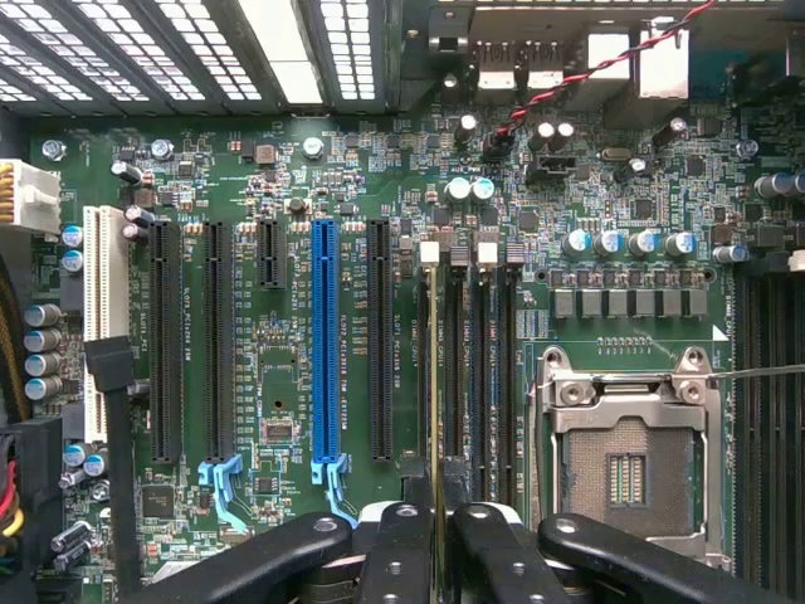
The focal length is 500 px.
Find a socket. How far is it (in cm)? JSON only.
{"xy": [624, 468], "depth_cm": 19.1}
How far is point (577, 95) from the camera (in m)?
0.179
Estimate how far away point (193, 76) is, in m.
0.161
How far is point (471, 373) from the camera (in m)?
0.191
